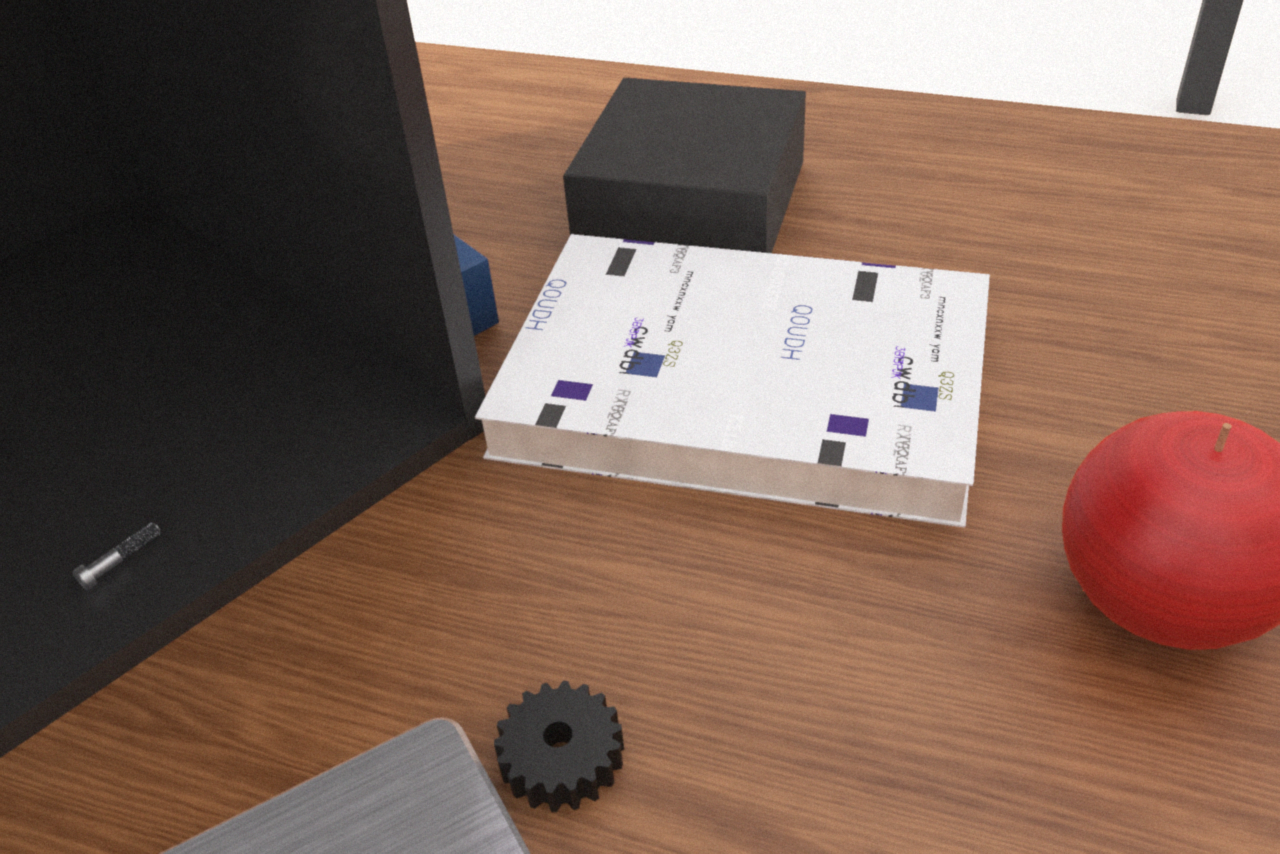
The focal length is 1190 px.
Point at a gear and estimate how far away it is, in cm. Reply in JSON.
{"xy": [565, 763], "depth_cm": 37.7}
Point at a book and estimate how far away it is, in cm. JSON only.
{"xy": [750, 377], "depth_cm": 49.2}
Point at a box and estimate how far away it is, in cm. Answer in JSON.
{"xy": [689, 165], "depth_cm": 58.0}
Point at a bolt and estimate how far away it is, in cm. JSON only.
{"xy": [114, 556], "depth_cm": 44.7}
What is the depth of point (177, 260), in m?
0.604
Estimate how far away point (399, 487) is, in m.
0.491
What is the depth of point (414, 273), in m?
0.463
